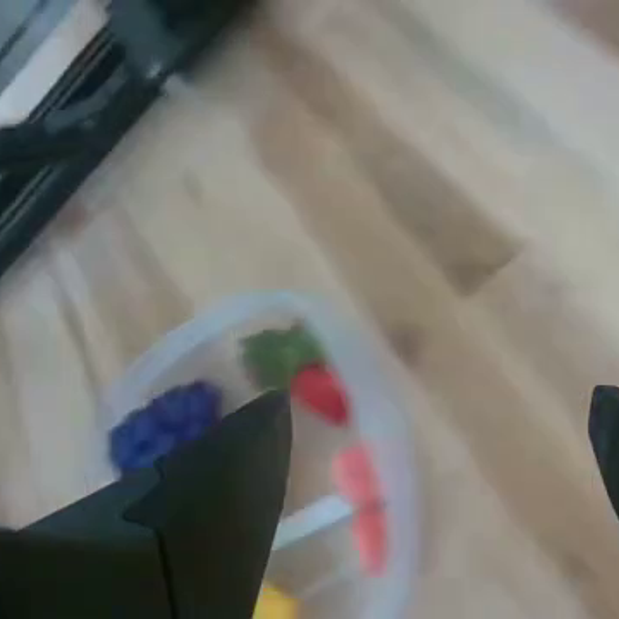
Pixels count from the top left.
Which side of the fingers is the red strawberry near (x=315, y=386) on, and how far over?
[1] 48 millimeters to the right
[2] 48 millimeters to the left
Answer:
[2]
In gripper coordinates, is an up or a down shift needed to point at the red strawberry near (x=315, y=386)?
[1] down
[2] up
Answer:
[1]
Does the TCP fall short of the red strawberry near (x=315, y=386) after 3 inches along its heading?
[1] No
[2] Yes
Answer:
[2]
